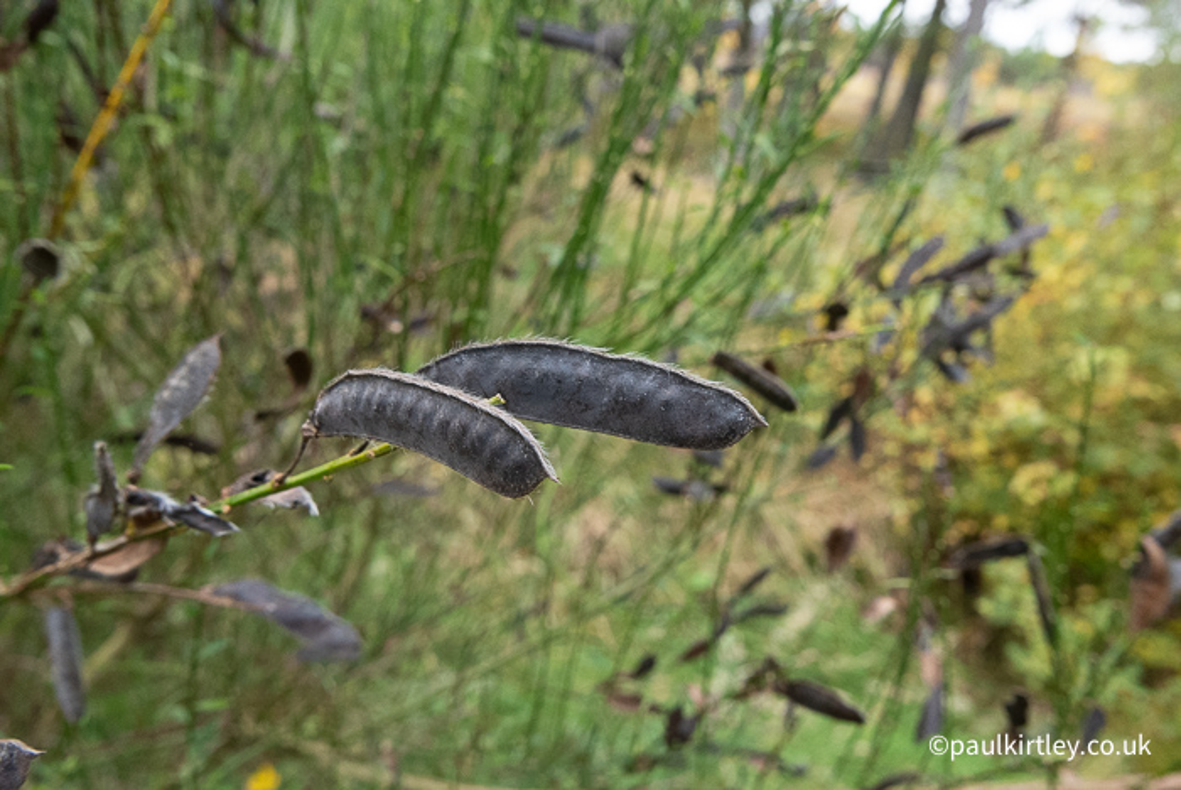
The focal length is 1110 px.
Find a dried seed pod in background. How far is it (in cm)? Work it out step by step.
Position in the image: (599, 394)
Opposite edges: (424, 367), (765, 424)
Apparent size = √((765 - 424)² + (424 - 367)²) = 346 px
Actual size ≈ 4.4 cm
Depth = focal length × actual size / apparent size = 1110 × 4.4 / 346 = 14.1 cm
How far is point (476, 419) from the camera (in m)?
0.133
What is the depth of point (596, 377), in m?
0.142
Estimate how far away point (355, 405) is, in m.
0.143
